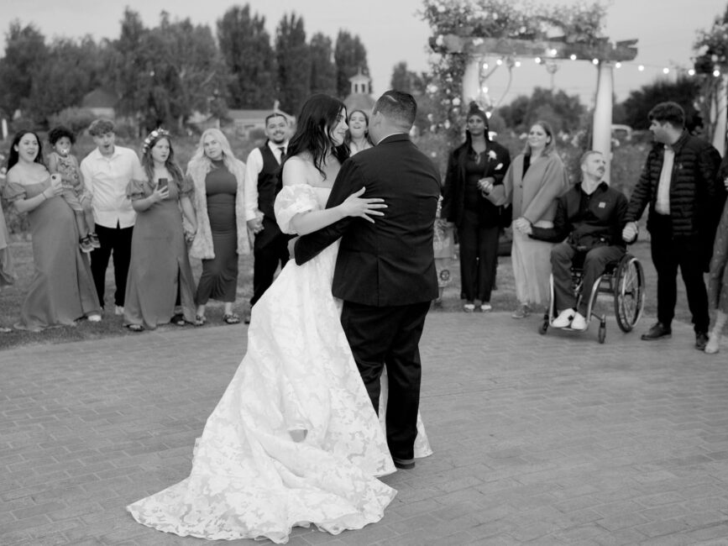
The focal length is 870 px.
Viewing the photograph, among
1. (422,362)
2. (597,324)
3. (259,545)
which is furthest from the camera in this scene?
(597,324)

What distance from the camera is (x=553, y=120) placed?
58287mm

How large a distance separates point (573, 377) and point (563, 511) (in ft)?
8.86

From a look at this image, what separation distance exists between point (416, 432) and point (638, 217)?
413 cm

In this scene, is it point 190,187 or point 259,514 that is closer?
point 259,514

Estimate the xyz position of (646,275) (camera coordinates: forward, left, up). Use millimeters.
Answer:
(12173, -3929, -29)

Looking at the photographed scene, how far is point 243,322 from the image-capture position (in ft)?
28.3

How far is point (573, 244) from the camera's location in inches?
317

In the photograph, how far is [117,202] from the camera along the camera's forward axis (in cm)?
845

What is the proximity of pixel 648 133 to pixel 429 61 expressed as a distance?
3183 cm

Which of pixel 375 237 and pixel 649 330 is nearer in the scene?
pixel 375 237

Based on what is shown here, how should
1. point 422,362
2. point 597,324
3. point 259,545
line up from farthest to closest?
point 597,324 > point 422,362 > point 259,545

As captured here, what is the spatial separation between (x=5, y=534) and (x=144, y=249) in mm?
4525

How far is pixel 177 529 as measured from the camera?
384cm

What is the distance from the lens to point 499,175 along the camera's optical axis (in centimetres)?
913

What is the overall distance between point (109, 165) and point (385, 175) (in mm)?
4918

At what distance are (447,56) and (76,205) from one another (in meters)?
6.53

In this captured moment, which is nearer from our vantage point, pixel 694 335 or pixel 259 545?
pixel 259 545

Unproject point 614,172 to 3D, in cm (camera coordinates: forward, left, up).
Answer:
(1956, -558, 224)

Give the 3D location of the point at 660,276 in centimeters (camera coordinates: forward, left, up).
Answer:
(808, -273, -3)

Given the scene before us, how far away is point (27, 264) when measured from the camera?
40.0 ft

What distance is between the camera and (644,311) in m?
9.51

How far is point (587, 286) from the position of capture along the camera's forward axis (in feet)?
25.8
